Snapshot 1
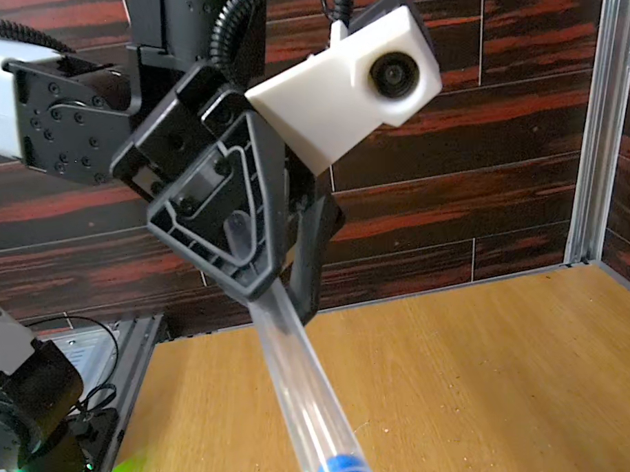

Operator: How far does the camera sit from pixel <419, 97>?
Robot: 20.6 centimeters
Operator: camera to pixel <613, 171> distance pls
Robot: 69.8 centimeters
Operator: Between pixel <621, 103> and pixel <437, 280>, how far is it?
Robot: 35.7 centimeters
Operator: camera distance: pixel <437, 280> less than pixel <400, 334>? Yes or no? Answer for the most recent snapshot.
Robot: No
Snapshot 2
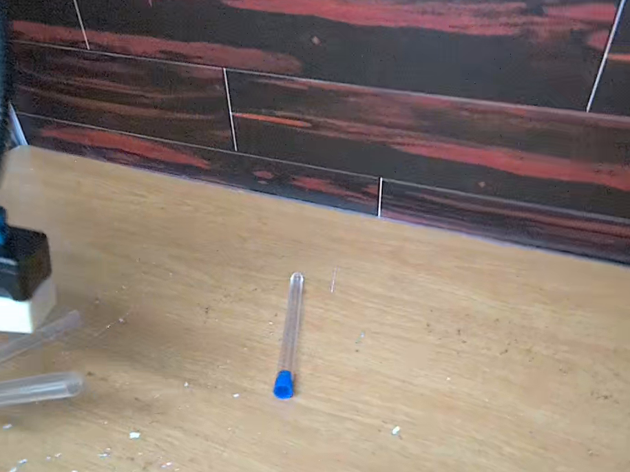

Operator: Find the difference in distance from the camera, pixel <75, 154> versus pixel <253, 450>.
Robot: 50.4 centimeters
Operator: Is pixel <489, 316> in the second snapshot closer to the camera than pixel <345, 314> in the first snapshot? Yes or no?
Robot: Yes
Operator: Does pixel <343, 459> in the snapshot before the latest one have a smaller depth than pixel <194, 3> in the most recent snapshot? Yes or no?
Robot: Yes
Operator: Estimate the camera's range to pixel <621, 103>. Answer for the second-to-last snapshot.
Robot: 66.6 centimeters
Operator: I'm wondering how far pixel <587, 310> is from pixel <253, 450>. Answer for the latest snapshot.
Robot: 36.3 centimeters
